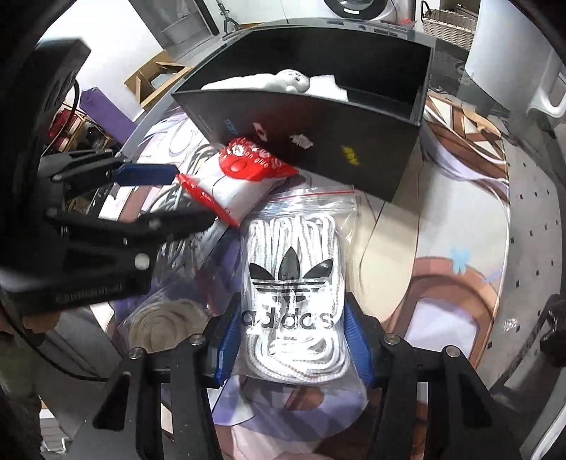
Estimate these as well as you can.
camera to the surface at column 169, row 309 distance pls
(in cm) 13.0 cm, roughly.
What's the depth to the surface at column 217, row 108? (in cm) The camera is 12.5 cm from the surface at column 217, row 108.
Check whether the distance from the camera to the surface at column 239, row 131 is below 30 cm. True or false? True.
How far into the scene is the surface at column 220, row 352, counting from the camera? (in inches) About 2.8 in from the camera.
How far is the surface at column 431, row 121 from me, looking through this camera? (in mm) 148 mm or so.
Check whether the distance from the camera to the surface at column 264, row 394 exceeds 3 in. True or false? True.
